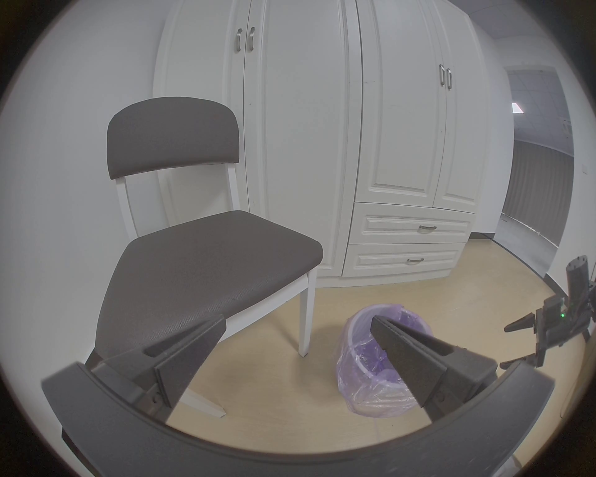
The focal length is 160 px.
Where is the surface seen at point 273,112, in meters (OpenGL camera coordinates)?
(-0.081, 0.412, -0.439)

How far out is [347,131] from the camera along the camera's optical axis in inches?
18.59

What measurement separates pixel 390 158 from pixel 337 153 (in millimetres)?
207

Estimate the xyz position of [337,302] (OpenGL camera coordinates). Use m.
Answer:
(0.186, -0.295, -0.714)

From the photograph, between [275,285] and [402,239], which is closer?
[275,285]

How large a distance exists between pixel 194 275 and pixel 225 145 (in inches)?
16.12

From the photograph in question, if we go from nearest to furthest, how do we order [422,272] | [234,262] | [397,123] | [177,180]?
[234,262]
[397,123]
[177,180]
[422,272]

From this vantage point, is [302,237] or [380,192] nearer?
[302,237]

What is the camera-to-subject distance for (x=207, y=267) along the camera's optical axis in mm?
227

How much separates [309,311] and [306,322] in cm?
4.6

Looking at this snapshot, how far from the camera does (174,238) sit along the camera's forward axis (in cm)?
31.3

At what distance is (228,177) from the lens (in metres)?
0.485

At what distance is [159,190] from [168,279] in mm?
625

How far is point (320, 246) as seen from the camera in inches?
12.00

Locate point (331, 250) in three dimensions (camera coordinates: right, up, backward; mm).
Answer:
(147, -51, -685)

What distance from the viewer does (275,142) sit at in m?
0.486

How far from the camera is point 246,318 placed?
0.233 metres

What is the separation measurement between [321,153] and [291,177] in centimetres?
13.3

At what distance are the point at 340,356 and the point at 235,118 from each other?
0.713 metres

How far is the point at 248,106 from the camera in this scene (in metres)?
0.425

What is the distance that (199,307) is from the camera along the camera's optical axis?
6.21 inches

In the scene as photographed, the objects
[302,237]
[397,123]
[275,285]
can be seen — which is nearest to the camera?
[275,285]

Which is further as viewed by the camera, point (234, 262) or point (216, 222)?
point (216, 222)
